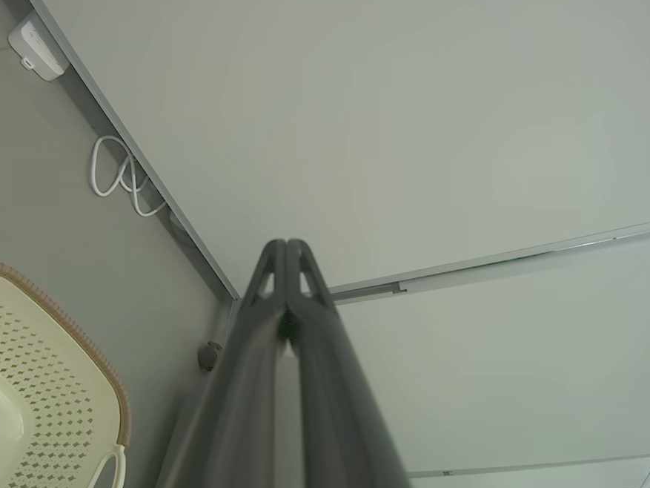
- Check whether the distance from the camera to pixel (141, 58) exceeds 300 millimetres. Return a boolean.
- True
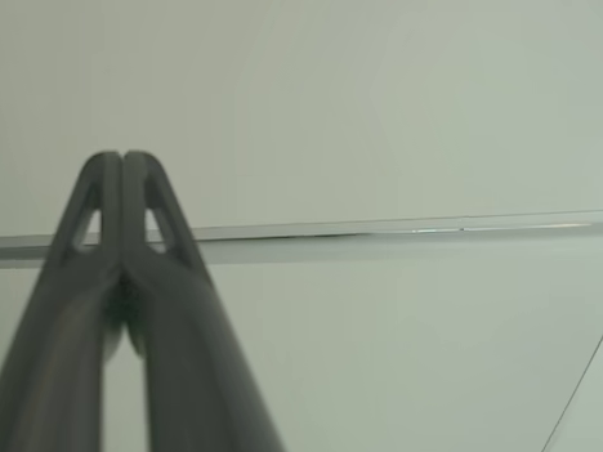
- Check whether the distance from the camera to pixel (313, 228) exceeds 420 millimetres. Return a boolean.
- True
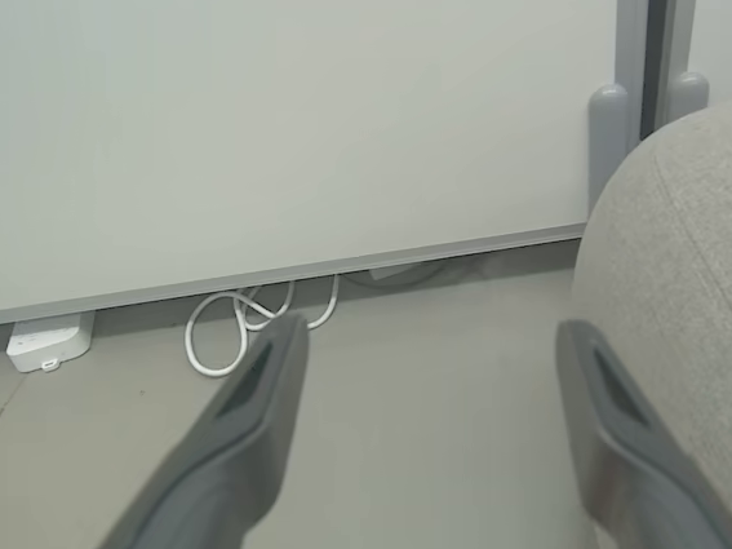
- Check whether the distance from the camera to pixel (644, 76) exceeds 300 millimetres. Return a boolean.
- True
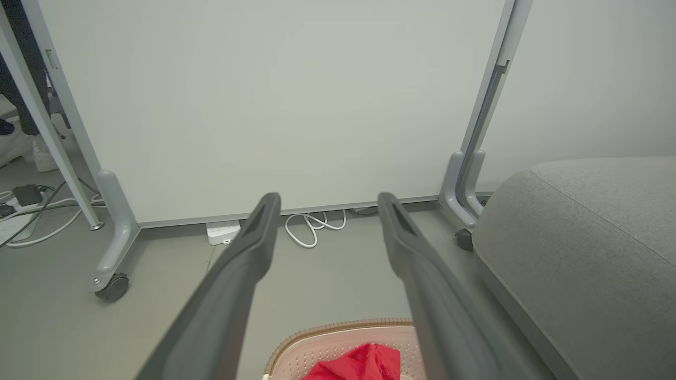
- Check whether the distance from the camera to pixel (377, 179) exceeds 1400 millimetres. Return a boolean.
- False
